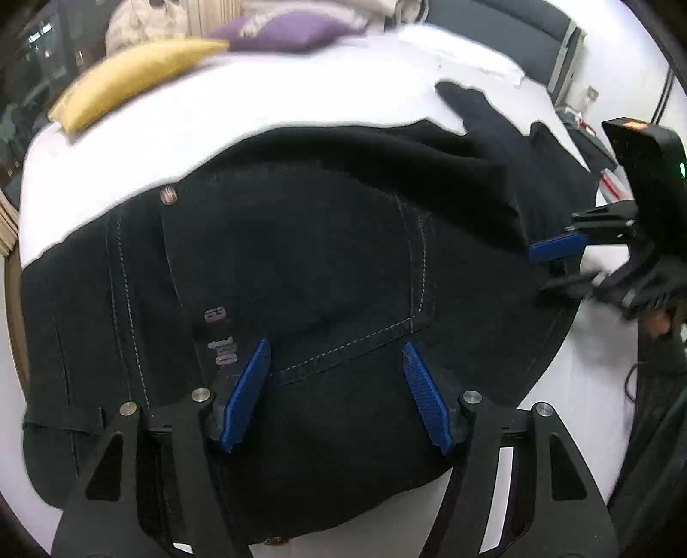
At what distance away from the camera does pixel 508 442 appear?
0.212ft

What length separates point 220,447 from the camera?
6.3 centimetres

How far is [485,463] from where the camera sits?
0.048 meters

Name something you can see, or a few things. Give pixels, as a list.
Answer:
- yellow pillow (128,81)
- back pocket (300,279)
- purple pillow (283,30)
- white sheet (266,102)

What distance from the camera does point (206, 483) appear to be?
42 millimetres
